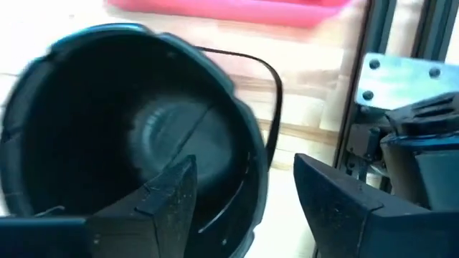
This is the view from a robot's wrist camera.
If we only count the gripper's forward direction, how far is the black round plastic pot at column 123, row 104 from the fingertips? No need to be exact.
5in
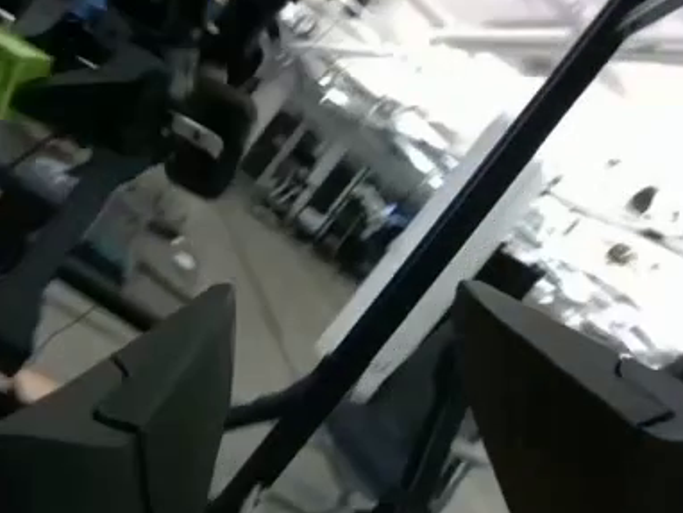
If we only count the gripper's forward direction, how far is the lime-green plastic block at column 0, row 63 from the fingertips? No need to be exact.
6in
